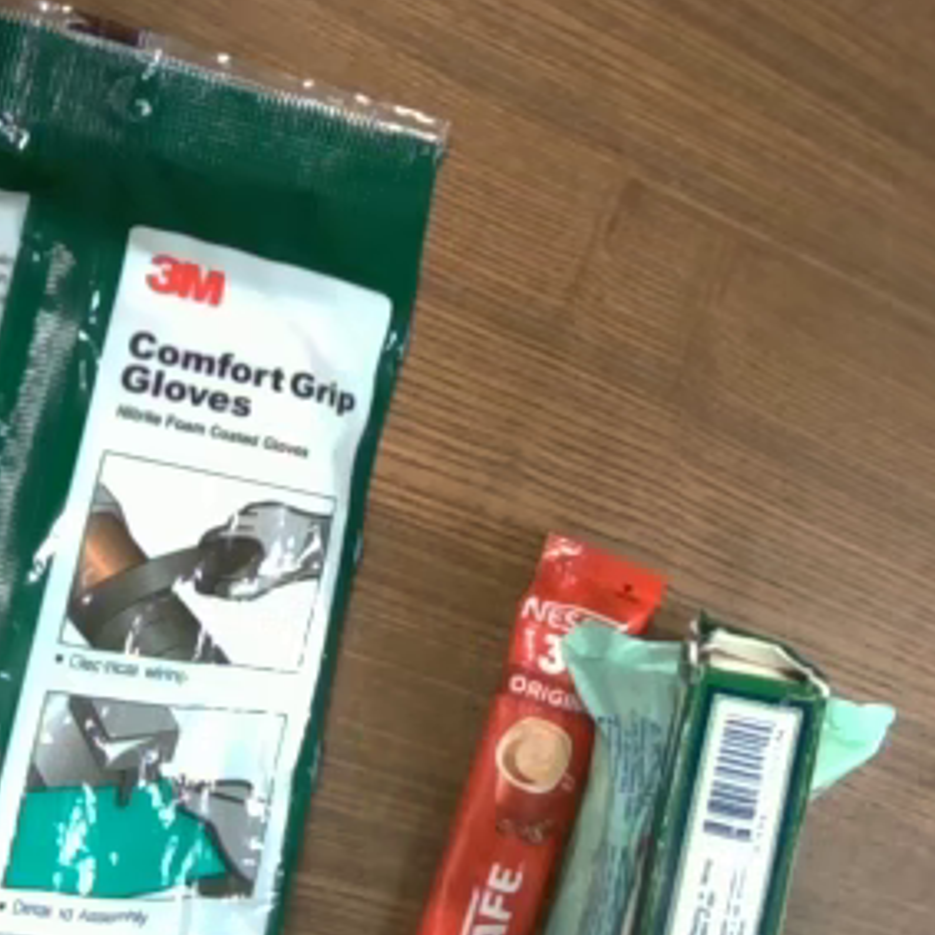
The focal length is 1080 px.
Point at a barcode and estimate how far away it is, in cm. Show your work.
Location: (745, 735)
Endpoints: (723, 838), (750, 718)
Apparent size = √((750 − 723)² + (838 − 718)²) = 123 px
Real size ≈ 2.3 cm
Distance from the camera = focal length × real size ÷ apparent size = 1080 × 2.3 ÷ 123 = 20.2 cm
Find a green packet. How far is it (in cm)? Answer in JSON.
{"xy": [47, 322], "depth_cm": 21.2}
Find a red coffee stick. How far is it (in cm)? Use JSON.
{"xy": [589, 586], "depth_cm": 25.5}
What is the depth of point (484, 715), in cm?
25.5
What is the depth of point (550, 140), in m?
0.268
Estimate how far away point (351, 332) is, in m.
0.239
